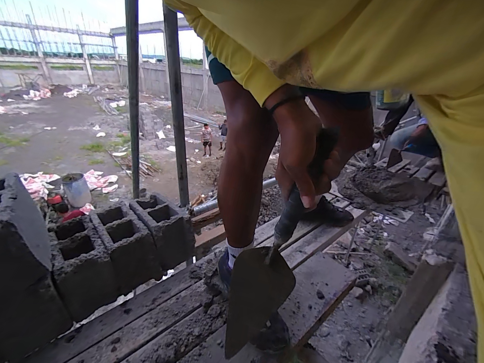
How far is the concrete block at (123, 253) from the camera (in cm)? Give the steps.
Opposite edges: (110, 205), (141, 284)
Actual size ~ 28.6 cm
Size in pixels = sqrt((141 - 110)**2 + (284 - 205)**2) = 85 px
Focal length ~ 220 px
Distance = focal length * actual size / size in pixels = 220 * 28.6 / 85 = 74.0 cm
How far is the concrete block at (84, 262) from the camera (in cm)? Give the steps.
Opposite edges: (59, 223), (93, 313)
Actual size ~ 29.4 cm
Size in pixels = sqrt((93 - 59)**2 + (313 - 223)**2) = 96 px
Distance = focal length * actual size / size in pixels = 220 * 29.4 / 96 = 67.4 cm
